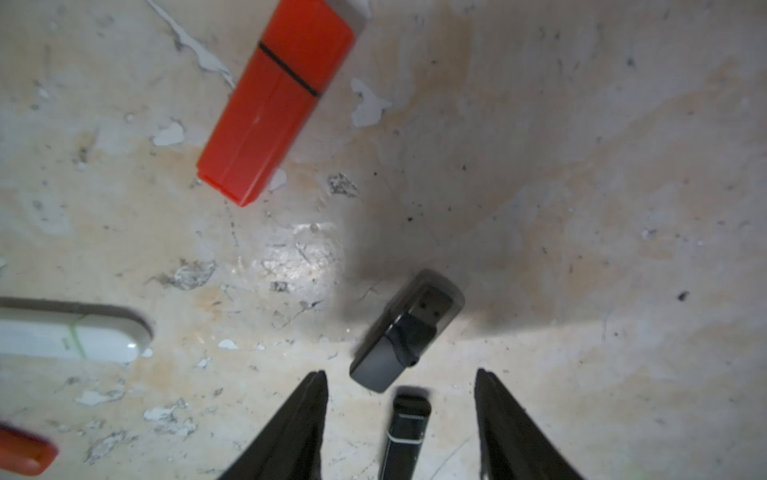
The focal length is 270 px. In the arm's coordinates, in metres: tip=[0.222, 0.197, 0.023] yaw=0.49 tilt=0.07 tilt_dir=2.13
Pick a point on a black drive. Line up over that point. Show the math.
Black drive: at (404, 433)
Going straight down, the gripper lands at: (390, 361)
Gap right in the image ≈ 0.006 m
Gap up in the image ≈ -0.040 m
Image right, in the arm's axes = (cos(yaw), sin(yaw)) = (cos(0.49), sin(0.49)) = (0.882, 0.471)
Image up, in the arm's axes = (-sin(yaw), cos(yaw)) = (-0.471, 0.882)
Move = gap right · image right + gap up · image up = 0.006 · (0.882, 0.471) + (-0.040) · (-0.471, 0.882) = (0.024, -0.032) m
Target = tip + move = (0.222, 0.197) + (0.024, -0.032) = (0.246, 0.165) m
Length of the move = √(0.024² + (-0.032)²) = 0.040 m
Lined up before the move (within 0.02 m)? 0.040 ≥ 0.02, so no
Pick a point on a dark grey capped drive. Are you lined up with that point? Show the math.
Dark grey capped drive: at (404, 333)
Going straight down, the gripper lands at: (390, 361)
Gap right in the image ≈ 0.005 m
Gap up in the image ≈ 0.013 m
Image right, in the arm's axes = (cos(yaw), sin(yaw)) = (cos(0.49), sin(0.49)) = (0.882, 0.471)
Image up, in the arm's axes = (-sin(yaw), cos(yaw)) = (-0.471, 0.882)
Move = gap right · image right + gap up · image up = 0.005 · (0.882, 0.471) + 0.013 · (-0.471, 0.882) = (-0.002, 0.014) m
Target = tip + move = (0.222, 0.197) + (-0.002, 0.014) = (0.220, 0.211) m
Length of the move = √((-0.002)² + 0.014²) = 0.014 m
Lined up (within 0.02 m)? 0.014 < 0.02, so yes
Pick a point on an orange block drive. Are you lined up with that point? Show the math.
Orange block drive: at (276, 100)
Going straight down, the gripper lands at: (390, 361)
Gap right in the image ≈ -0.029 m
Gap up in the image ≈ 0.087 m
Image right, in the arm's axes = (cos(yaw), sin(yaw)) = (cos(0.49), sin(0.49)) = (0.882, 0.471)
Image up, in the arm's axes = (-sin(yaw), cos(yaw)) = (-0.471, 0.882)
Move = gap right · image right + gap up · image up = -0.029 · (0.882, 0.471) + 0.087 · (-0.471, 0.882) = (-0.067, 0.063) m
Target = tip + move = (0.222, 0.197) + (-0.067, 0.063) = (0.155, 0.260) m
Length of the move = √((-0.067)² + 0.063²) = 0.092 m
Lined up (within 0.02 m)? 0.092 ≥ 0.02, so no
